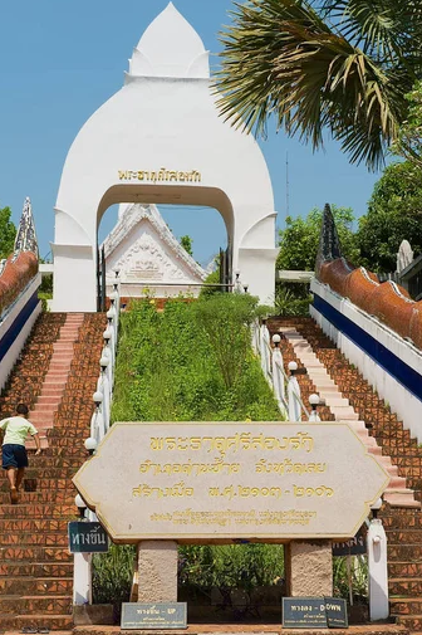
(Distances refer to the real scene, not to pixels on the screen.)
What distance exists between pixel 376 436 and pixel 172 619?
5.25 metres

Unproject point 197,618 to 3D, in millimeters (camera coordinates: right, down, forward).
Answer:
(-99, 2257, 8930)

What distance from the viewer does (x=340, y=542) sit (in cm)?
885

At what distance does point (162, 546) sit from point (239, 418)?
473 cm

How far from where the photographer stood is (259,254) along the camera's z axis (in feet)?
71.1

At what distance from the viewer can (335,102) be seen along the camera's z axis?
1635cm

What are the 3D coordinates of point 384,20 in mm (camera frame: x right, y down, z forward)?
(2287, -3897, 15712)

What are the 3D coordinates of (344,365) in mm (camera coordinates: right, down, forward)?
(1830, 653, 16304)

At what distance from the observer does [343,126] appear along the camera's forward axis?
16854 millimetres

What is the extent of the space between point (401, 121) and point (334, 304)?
124 inches

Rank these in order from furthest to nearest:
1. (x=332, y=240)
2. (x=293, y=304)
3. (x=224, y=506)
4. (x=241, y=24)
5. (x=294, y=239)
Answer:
(x=294, y=239) → (x=293, y=304) → (x=332, y=240) → (x=241, y=24) → (x=224, y=506)

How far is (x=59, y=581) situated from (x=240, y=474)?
5.97 ft

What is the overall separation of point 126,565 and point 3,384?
19.4 feet

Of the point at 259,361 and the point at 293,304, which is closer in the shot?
the point at 259,361

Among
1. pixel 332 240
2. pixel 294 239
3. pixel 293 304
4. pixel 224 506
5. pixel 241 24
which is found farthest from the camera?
pixel 294 239

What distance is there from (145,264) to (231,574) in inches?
1092

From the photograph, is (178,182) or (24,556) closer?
(24,556)

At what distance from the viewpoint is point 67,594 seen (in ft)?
30.5

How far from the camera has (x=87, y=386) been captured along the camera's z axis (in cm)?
1478

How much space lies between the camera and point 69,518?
1053cm

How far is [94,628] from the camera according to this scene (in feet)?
27.5

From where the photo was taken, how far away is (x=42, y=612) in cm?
906

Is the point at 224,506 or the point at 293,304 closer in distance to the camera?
the point at 224,506
